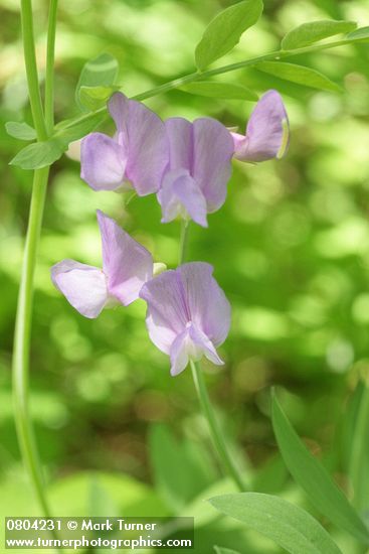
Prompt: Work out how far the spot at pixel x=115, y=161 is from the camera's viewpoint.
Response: The camera is 26.1cm from the spot at pixel x=115, y=161.

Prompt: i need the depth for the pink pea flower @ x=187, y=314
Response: I'd estimate 26.3cm.

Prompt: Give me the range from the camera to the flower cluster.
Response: Estimated at 25.4cm.

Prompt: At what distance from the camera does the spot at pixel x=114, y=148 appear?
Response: Close to 26.0cm.

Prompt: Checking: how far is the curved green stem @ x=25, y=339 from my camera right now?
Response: Looks like 28.6cm.

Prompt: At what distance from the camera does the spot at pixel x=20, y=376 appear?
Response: 29.2cm from the camera.

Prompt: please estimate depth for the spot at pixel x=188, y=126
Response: Maybe 26.5cm.

